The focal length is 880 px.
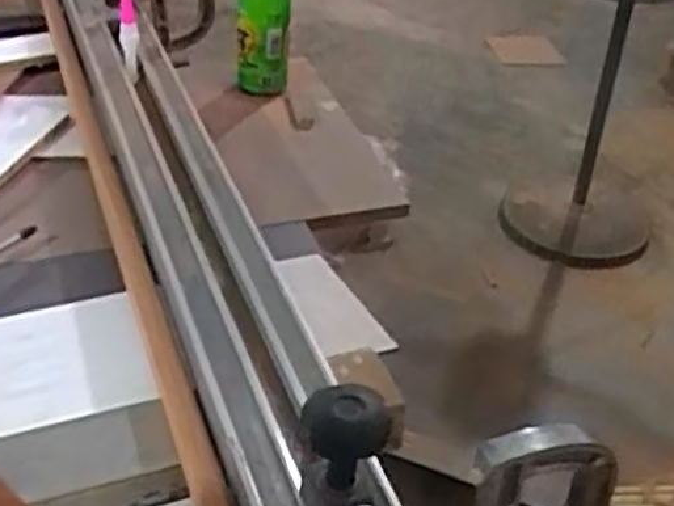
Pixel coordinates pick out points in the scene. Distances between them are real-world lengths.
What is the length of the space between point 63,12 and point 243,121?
0.27 metres

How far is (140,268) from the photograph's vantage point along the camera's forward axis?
2.568 ft

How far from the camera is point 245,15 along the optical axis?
1094mm

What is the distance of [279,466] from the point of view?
0.56 metres

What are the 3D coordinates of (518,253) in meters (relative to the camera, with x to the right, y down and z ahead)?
(0.451, 0.002, 2.173)

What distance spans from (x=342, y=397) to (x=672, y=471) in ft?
4.87

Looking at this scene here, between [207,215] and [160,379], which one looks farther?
[207,215]

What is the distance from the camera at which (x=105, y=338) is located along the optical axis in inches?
29.81

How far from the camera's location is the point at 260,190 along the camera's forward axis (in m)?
1.03

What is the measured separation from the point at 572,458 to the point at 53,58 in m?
0.90

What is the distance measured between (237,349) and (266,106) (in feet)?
1.81

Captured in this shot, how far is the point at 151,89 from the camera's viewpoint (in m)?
0.92

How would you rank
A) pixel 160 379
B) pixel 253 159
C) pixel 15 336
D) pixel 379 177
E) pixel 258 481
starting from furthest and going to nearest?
1. pixel 253 159
2. pixel 379 177
3. pixel 15 336
4. pixel 160 379
5. pixel 258 481

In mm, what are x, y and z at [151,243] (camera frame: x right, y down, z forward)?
(-162, -9, 774)

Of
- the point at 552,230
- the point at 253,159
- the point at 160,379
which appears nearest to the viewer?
the point at 160,379

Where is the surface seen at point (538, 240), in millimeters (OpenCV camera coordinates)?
(518, -32, 2247)

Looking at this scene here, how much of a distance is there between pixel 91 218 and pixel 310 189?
0.25 m

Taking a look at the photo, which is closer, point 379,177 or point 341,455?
point 341,455

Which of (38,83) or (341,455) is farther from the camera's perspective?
(38,83)

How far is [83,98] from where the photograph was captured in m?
1.01

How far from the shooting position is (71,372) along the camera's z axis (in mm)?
731

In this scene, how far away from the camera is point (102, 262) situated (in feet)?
2.68

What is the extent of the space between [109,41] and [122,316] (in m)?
0.41
